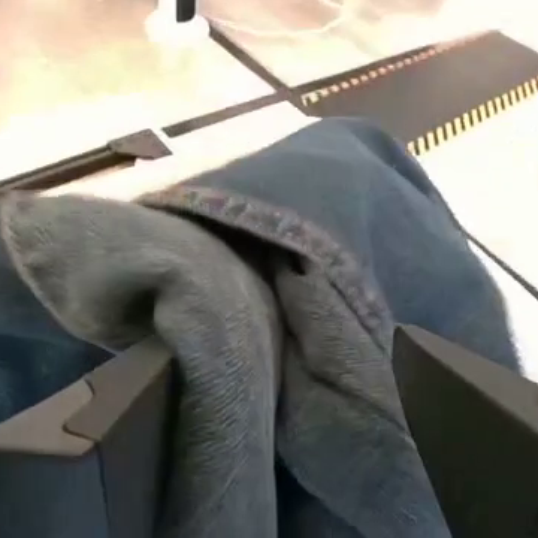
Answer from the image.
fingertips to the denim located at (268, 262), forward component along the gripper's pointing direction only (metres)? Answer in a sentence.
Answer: Measured along the approach axis, the fingertips are short of the denim located at (268, 262) by 0.019 m.
